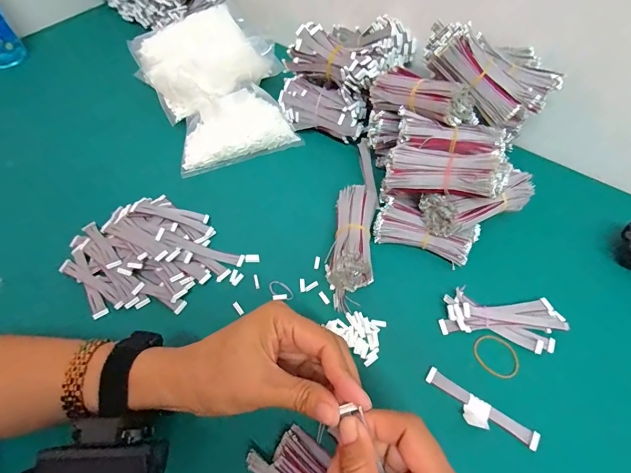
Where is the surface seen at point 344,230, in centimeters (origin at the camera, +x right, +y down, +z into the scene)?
(2.8, -0.5, 35.9)

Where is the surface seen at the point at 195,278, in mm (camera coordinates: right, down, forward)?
(-119, 42, 367)

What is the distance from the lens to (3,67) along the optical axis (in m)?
0.617

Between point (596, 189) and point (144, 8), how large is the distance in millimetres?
742

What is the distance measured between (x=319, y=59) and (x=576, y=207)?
353 mm

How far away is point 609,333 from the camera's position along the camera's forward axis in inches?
15.60

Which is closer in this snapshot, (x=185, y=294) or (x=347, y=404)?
(x=347, y=404)

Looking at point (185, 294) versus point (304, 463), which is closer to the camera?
point (304, 463)

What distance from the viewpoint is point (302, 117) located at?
47.0 centimetres

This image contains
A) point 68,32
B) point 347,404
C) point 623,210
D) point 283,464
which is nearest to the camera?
point 347,404

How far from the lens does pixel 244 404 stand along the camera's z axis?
22.0 cm

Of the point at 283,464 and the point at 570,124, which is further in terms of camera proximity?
the point at 570,124

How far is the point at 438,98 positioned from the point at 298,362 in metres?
0.266

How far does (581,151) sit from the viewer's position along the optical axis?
1.431 feet

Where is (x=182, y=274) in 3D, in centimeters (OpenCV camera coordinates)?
(-13.0, 3.7, 35.9)

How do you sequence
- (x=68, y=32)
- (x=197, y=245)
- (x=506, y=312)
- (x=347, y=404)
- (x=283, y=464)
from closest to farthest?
1. (x=347, y=404)
2. (x=283, y=464)
3. (x=506, y=312)
4. (x=197, y=245)
5. (x=68, y=32)

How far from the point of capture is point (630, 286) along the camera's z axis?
0.397 meters

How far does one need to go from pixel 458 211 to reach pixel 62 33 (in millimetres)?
770

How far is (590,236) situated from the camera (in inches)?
16.78

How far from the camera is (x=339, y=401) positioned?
0.222 meters

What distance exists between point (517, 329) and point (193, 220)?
33.5 cm

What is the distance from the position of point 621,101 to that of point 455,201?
255mm

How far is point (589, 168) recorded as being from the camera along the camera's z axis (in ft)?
1.438
